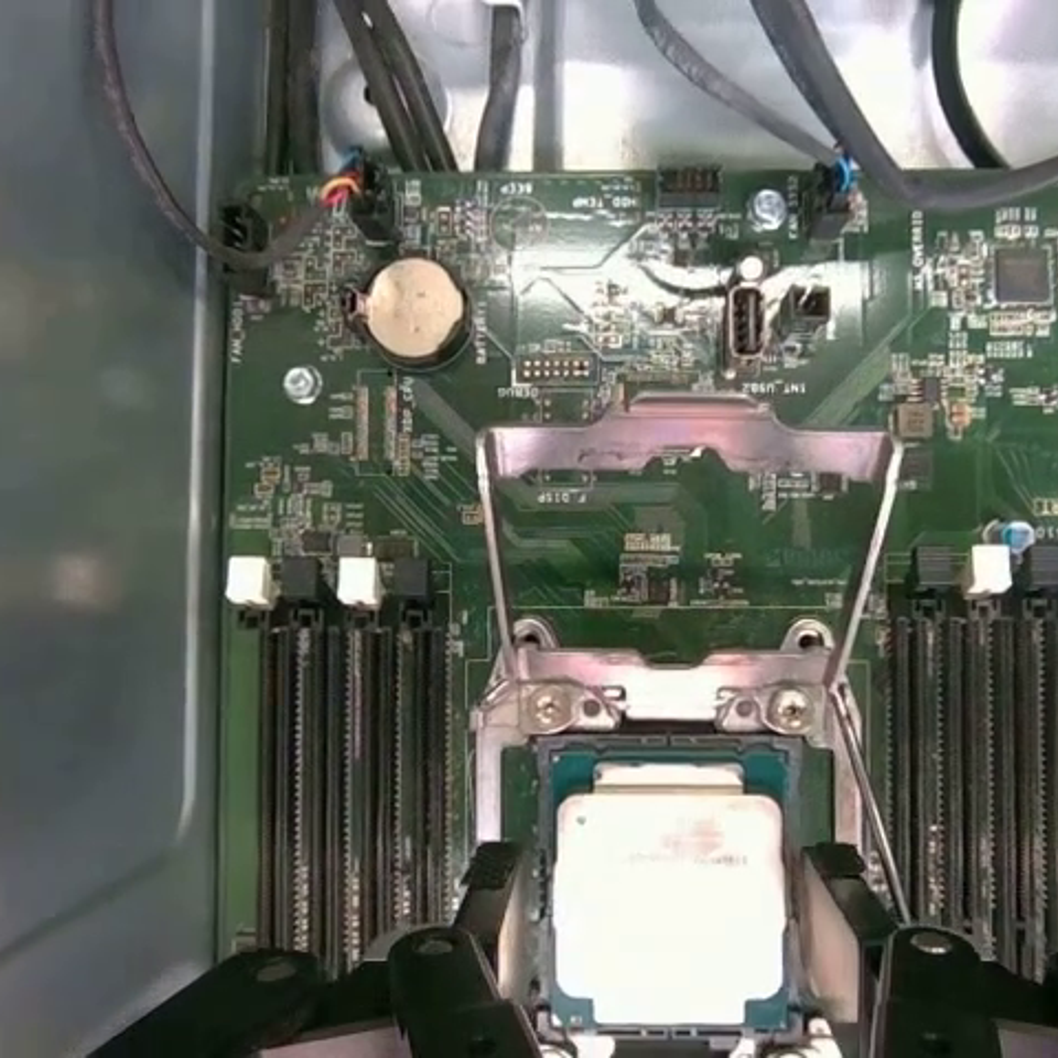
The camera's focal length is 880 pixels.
Do you know how wide the chip located at (1019, 265) is? Give it in cm. Return JSON.
Answer:
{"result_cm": 1.1}
